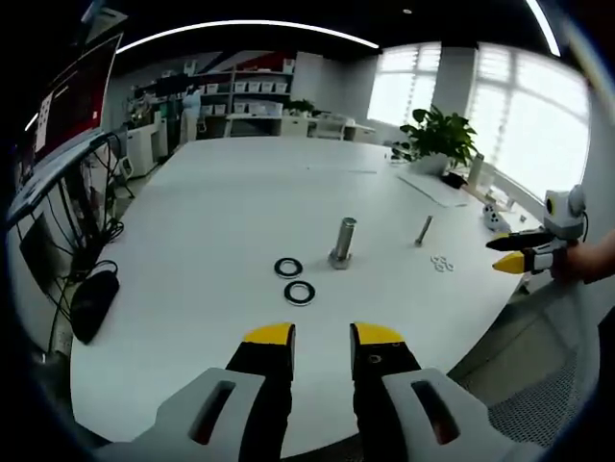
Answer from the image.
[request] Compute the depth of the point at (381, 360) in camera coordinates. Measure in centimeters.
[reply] About 7.1cm.
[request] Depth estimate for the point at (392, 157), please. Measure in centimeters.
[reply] About 83.1cm.
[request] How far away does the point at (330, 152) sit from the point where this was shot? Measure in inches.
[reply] About 32.9in.
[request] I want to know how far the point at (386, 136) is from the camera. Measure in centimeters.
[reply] About 350.1cm.
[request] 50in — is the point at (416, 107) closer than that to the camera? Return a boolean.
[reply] False
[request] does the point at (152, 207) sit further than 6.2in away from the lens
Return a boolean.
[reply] True
